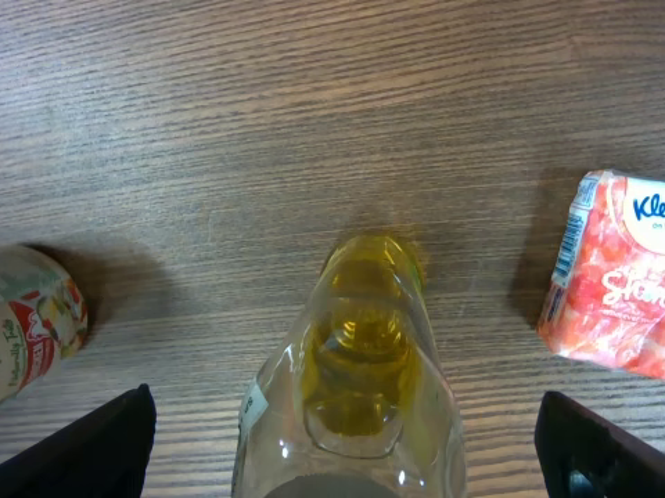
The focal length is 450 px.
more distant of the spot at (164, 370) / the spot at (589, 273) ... the spot at (164, 370)
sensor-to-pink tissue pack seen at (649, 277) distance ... 16 cm
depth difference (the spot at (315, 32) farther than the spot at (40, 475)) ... 12 cm
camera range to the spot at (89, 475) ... 7 cm
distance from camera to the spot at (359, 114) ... 19 cm
